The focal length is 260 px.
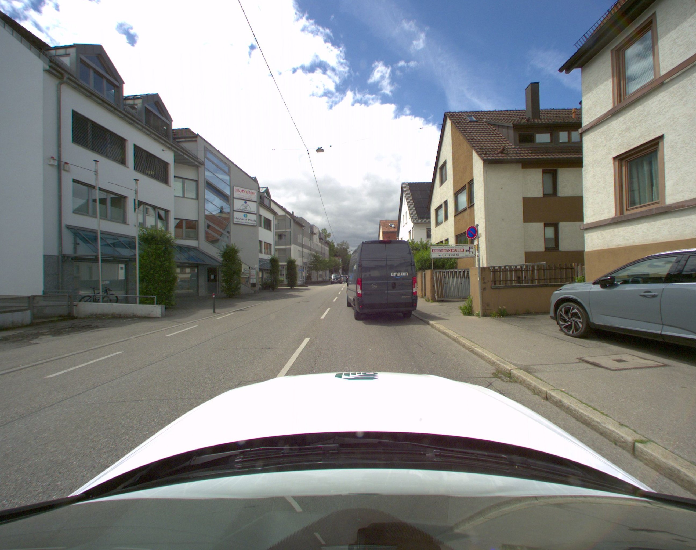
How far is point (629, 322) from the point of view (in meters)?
4.21

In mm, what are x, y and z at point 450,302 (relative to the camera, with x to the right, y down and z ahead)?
(4846, 1407, 12864)

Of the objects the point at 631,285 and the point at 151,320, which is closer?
the point at 631,285

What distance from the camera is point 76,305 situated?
10.6m

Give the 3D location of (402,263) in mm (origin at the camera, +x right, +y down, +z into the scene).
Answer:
(1616, -321, 8410)

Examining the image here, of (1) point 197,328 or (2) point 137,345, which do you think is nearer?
(2) point 137,345

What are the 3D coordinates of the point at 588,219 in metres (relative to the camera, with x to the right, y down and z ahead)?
(7.02, -1.60, 7.77)

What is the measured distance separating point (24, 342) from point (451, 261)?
1679 cm

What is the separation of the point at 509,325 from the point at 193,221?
22597 mm

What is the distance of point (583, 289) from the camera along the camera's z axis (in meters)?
5.03

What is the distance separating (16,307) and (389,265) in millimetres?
12513

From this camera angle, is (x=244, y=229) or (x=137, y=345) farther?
(x=244, y=229)

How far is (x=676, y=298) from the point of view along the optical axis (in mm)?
3574

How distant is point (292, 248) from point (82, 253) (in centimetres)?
3318

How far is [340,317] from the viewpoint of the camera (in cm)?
975

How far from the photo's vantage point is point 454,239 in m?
17.8

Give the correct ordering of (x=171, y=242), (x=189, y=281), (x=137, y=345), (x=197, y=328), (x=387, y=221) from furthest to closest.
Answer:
1. (x=387, y=221)
2. (x=189, y=281)
3. (x=171, y=242)
4. (x=197, y=328)
5. (x=137, y=345)

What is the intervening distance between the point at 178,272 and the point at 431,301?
42.4 feet

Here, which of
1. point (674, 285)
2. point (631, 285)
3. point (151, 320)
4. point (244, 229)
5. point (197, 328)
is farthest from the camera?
point (244, 229)

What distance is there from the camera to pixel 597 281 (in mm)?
4806

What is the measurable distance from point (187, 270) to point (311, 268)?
30.5m

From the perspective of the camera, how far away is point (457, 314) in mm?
9320

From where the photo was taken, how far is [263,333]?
286 inches
